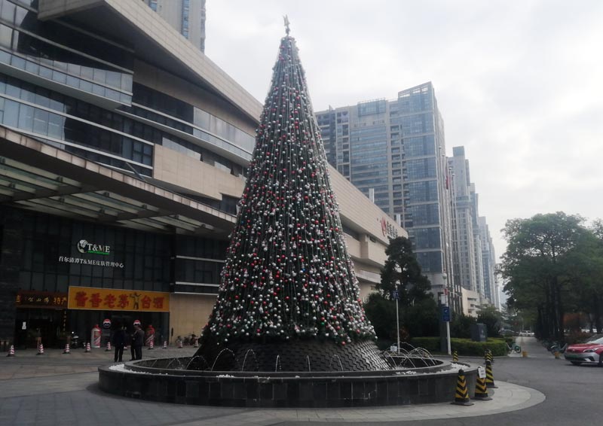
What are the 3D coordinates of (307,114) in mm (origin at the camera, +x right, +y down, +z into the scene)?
(180, -2765, 14164)

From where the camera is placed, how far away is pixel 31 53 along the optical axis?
25.7 m

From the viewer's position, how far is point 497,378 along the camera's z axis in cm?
1686

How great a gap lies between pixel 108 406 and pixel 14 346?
20689 millimetres

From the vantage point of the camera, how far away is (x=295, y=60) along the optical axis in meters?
14.6

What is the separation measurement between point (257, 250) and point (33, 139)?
10453 millimetres

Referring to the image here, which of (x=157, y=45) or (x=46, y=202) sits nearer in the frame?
(x=46, y=202)

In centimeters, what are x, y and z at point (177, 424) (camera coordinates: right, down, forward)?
(-191, 327, 777)

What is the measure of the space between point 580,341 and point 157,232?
2848 cm

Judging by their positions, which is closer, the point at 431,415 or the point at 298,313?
the point at 431,415

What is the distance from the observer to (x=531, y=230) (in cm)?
4166

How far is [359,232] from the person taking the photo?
60.9 metres

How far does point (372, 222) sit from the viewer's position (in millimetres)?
63125

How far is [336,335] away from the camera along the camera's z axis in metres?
11.5

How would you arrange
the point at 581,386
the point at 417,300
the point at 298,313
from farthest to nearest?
the point at 417,300, the point at 581,386, the point at 298,313

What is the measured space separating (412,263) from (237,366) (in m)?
27.1

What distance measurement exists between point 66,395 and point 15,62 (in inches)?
791

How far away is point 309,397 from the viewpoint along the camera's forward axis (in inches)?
379

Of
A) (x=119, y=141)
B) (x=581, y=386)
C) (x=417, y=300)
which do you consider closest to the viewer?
(x=581, y=386)

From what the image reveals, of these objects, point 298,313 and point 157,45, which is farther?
point 157,45

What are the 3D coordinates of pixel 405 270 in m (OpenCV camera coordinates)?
(7.68, 4.24, 37.09)

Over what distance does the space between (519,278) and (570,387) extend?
29.7 metres

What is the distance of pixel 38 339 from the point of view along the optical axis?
87.8ft
